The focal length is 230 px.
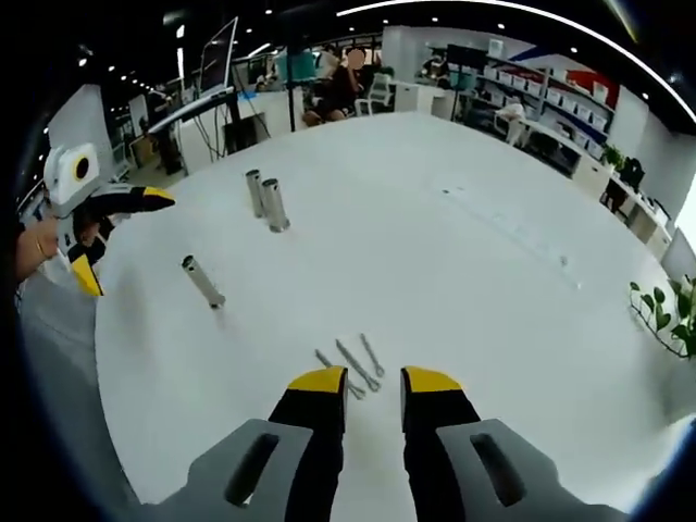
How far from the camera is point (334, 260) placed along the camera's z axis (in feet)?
0.780

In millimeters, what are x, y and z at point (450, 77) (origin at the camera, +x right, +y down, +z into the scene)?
(1410, -3001, 2554)

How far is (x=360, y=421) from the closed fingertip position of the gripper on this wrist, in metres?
0.051

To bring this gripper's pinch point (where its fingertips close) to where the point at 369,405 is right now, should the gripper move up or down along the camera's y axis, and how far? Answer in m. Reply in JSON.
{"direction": "down", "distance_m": 0.040}

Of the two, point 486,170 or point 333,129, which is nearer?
point 486,170

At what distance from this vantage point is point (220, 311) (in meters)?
0.190

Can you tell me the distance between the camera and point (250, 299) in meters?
0.201

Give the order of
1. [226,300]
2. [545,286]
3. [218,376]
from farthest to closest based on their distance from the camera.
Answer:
[545,286], [226,300], [218,376]

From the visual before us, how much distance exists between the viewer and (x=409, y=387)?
8.6cm

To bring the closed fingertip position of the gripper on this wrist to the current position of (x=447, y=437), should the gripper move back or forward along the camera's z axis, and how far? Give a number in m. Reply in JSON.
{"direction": "back", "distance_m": 0.073}

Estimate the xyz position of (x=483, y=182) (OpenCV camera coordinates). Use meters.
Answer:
(0.235, -0.162, 0.383)

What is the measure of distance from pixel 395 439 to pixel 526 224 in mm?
354

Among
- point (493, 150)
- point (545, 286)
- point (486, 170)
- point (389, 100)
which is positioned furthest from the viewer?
point (389, 100)

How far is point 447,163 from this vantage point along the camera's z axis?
42.5cm

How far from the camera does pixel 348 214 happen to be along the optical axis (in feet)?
0.951

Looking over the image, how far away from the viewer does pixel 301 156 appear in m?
0.427

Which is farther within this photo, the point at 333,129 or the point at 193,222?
the point at 333,129

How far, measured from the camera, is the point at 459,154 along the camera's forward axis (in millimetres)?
472

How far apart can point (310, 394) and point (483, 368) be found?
0.500 feet

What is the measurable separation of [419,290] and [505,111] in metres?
4.284

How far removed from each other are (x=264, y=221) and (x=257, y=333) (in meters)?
0.159

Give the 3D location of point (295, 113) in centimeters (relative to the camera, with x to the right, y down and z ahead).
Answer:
(-61.1, -137.9, 169.5)

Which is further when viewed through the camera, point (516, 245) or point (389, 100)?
point (389, 100)

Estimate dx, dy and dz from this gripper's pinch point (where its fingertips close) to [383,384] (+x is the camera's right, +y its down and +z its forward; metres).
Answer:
(0.012, 0.028, 0.031)

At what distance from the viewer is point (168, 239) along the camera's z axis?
25.8 centimetres

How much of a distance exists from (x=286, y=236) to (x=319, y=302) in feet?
0.336

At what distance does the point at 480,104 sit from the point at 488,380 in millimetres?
5073
